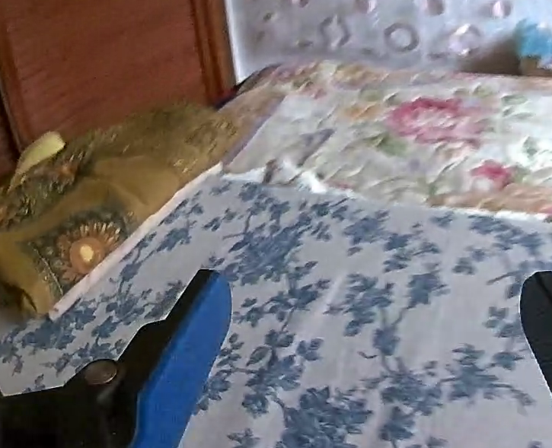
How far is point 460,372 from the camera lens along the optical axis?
252 mm

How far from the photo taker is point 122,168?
0.46 m

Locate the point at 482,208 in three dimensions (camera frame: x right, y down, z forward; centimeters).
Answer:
(35.9, -2.3, 76.7)

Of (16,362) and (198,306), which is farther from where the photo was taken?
(16,362)

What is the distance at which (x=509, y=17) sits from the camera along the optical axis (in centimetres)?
166.8

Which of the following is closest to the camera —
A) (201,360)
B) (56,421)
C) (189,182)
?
(56,421)

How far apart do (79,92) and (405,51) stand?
4.951ft

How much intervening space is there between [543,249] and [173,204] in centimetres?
32.8

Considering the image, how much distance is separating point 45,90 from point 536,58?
1679mm

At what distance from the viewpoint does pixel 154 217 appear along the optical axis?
1.404 ft

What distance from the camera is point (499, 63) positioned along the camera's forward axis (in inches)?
70.81

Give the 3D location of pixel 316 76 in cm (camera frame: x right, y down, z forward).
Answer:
(11.8, -45.5, 140.2)

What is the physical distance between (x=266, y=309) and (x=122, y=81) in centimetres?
93.4

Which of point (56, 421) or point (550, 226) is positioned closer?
point (56, 421)

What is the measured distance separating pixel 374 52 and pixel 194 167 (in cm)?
180.4

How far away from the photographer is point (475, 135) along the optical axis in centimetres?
99.2

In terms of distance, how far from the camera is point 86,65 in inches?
38.15

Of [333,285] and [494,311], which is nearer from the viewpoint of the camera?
[494,311]

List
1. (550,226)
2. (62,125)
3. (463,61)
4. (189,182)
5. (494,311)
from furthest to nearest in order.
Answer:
1. (463,61)
2. (62,125)
3. (189,182)
4. (550,226)
5. (494,311)

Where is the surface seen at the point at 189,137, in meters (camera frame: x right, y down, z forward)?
(-0.092, -0.088, 0.483)

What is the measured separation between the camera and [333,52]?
2114mm

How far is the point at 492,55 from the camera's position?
70.61 inches

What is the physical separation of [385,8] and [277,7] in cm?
54.1
